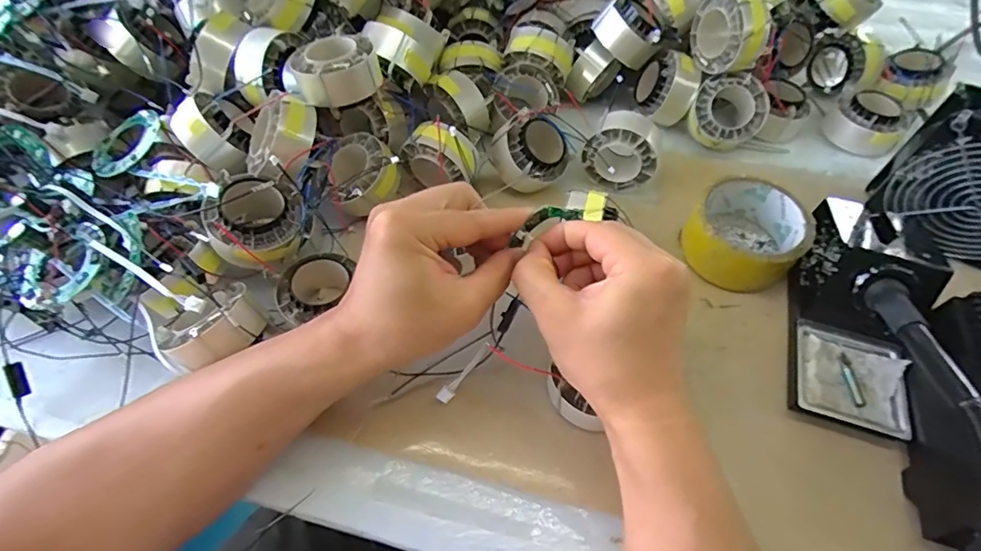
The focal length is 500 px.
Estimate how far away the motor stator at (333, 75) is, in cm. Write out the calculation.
Edges: (283, 76), (383, 76)
Actual span ≈ 7.9 cm
Span in pixels = 383 - 283 = 100 px
Distance = focal length · actual span / span in pixels = 500 · 7.9 / 100 = 39.5 cm
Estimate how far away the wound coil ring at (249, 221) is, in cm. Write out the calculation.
Edges: (200, 219), (307, 219)
Actual span ≈ 7.7 cm
Span in pixels = 307 - 200 = 107 px
Distance = focal length · actual span / span in pixels = 500 · 7.7 / 107 = 36.0 cm
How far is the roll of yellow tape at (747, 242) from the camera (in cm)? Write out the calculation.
Edges: (782, 188), (710, 284)
Actual span ≈ 9.5 cm
Span in pixels = √((782 - 710)² + (284 - 188)²) = 120 px
Distance = focal length · actual span / span in pixels = 500 · 9.5 / 120 = 39.6 cm
